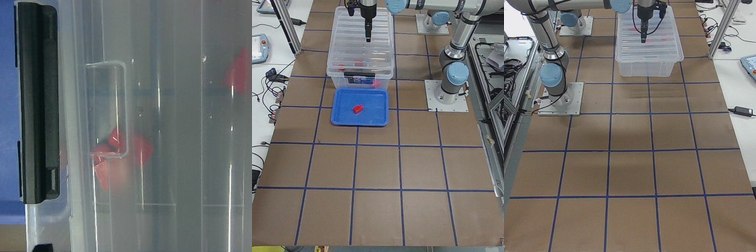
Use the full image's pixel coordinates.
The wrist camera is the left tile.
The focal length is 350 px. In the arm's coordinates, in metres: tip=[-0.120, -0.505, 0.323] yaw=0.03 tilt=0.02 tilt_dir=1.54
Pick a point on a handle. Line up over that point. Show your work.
Handle: pixel (38, 101)
Where the gripper would land: (141, 144)
Offset right in the image ≈ -0.092 m
Offset up in the image ≈ 0.067 m
Image right, in the arm's axes = (cos(yaw), sin(yaw)) = (cos(0.03), sin(0.03)) = (1.000, 0.030)
Image up, in the arm's axes = (-sin(yaw), cos(yaw)) = (-0.030, 1.000)
Move = offset right × image right + offset up × image up = -0.092 × (1.000, 0.030) + 0.067 × (-0.030, 1.000) = (-0.094, 0.064) m
Goal = tip + move = (-0.120, -0.505) + (-0.094, 0.064) = (-0.214, -0.441) m
Distance to move = √((-0.094)² + 0.064²) = 0.114 m
Lined up before the move (within 0.02 m)? 0.114 ≥ 0.02, so no
